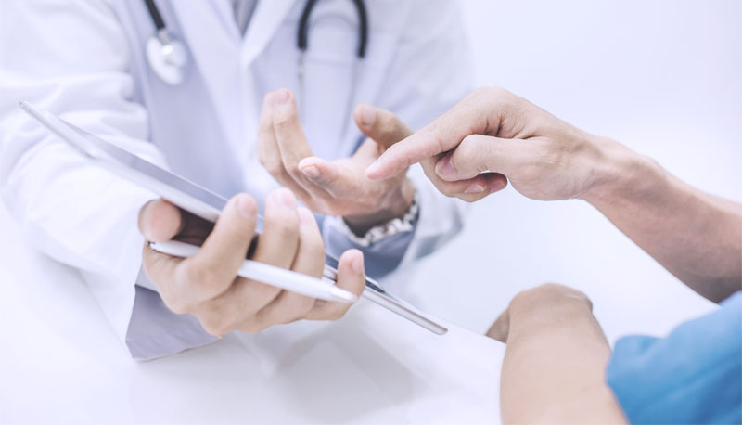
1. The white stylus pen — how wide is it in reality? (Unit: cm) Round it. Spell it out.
one centimetre
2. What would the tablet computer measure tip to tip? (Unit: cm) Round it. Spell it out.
twenty-four centimetres
